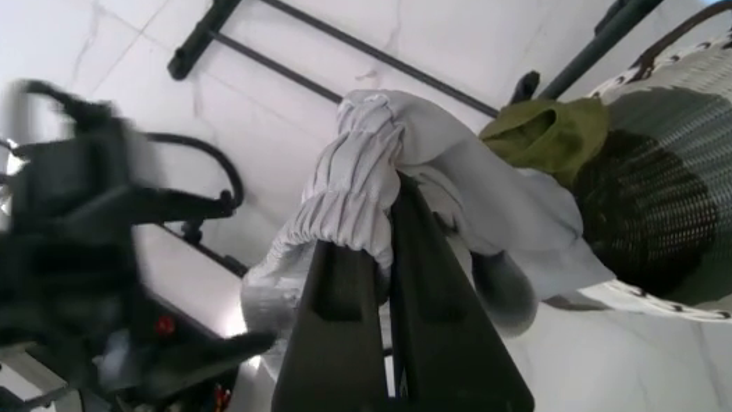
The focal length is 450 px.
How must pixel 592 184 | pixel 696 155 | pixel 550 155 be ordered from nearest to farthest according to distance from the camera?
pixel 550 155, pixel 696 155, pixel 592 184

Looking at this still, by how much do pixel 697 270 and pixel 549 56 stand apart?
552mm

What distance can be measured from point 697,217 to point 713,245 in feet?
0.230

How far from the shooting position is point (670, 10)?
43.61 inches

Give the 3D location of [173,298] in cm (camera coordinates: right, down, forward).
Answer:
(-30.1, 14.4, 68.4)

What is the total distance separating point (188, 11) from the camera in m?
1.054

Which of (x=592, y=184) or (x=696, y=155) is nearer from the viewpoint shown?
(x=696, y=155)

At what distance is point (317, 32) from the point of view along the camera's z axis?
3.463 ft

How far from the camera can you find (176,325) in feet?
2.218

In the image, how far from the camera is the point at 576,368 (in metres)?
0.934

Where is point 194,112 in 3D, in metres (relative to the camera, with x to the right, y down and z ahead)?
(-0.396, -0.217, 1.003)

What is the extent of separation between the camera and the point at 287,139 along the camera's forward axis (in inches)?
39.41

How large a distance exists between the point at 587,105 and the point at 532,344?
582 millimetres

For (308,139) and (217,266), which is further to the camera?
(308,139)

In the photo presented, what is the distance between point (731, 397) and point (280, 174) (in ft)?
3.315

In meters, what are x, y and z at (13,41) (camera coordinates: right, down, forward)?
(-0.858, -0.402, 1.012)

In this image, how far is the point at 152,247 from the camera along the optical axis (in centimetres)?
69.6

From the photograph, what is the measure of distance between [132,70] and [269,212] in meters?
0.481

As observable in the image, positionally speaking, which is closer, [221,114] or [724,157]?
[724,157]

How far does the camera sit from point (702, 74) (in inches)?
26.37

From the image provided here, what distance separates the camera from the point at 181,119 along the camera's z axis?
39.30 inches

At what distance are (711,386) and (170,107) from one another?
1.277m

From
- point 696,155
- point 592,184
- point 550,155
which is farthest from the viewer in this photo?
point 592,184
